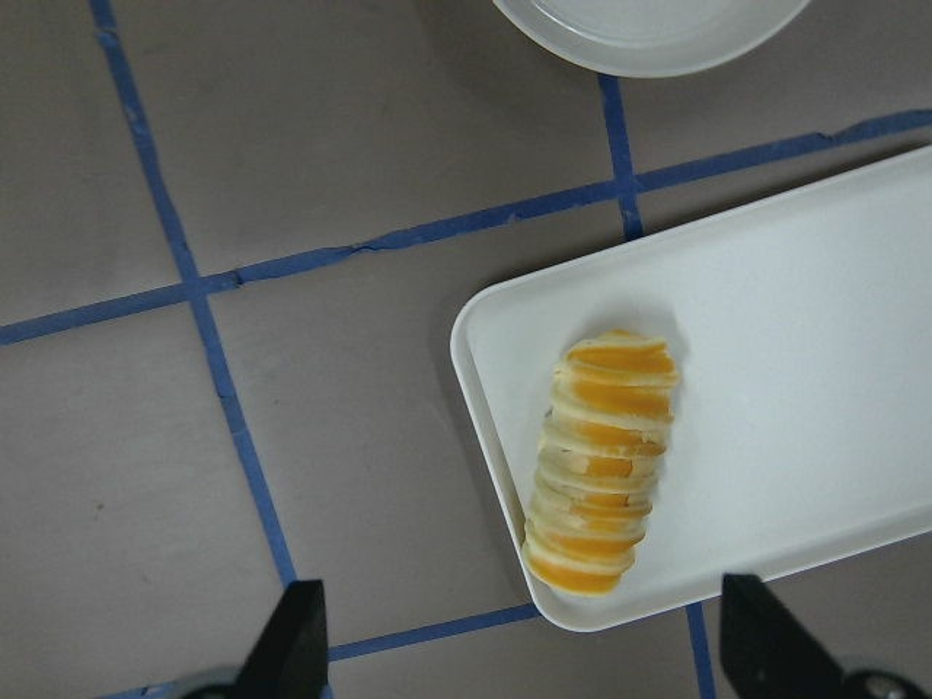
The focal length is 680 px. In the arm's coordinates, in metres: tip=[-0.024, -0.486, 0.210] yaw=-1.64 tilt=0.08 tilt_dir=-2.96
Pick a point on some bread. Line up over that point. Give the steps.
Bread: at (609, 418)
Going straight down, the gripper lands at: (482, 377)
Gap right in the image ~ 0.063 m
Gap up in the image ~ -0.015 m
Image right, in the arm's axes = (cos(yaw), sin(yaw)) = (cos(-1.64), sin(-1.64)) = (-0.069, -0.998)
Image up, in the arm's axes = (-sin(yaw), cos(yaw)) = (0.998, -0.069)
Move = gap right * image right + gap up * image up = 0.063 * (-0.069, -0.998) + (-0.015) * (0.998, -0.069) = (-0.019, -0.062) m
Target = tip + move = (-0.024, -0.486) + (-0.019, -0.062) = (-0.043, -0.548) m
Distance to move = sqrt((-0.019)**2 + (-0.062)**2) = 0.065 m
Lined up already (within 0.02 m)? 0.065 >= 0.02, so no
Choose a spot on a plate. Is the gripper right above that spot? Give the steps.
Plate: at (788, 302)
Going straight down, the gripper lands at: (482, 377)
Gap right in the image ~ 0.171 m
Gap up in the image ~ 0.038 m
Image right, in the arm's axes = (cos(yaw), sin(yaw)) = (cos(-1.64), sin(-1.64)) = (-0.069, -0.998)
Image up, in the arm's axes = (-sin(yaw), cos(yaw)) = (0.998, -0.069)
Move = gap right * image right + gap up * image up = 0.171 * (-0.069, -0.998) + 0.038 * (0.998, -0.069) = (0.026, -0.173) m
Target = tip + move = (-0.024, -0.486) + (0.026, -0.173) = (0.002, -0.659) m
Distance to move = sqrt(0.026**2 + (-0.173)**2) = 0.175 m
Lined up (within 0.02 m)? 0.175 >= 0.02, so no
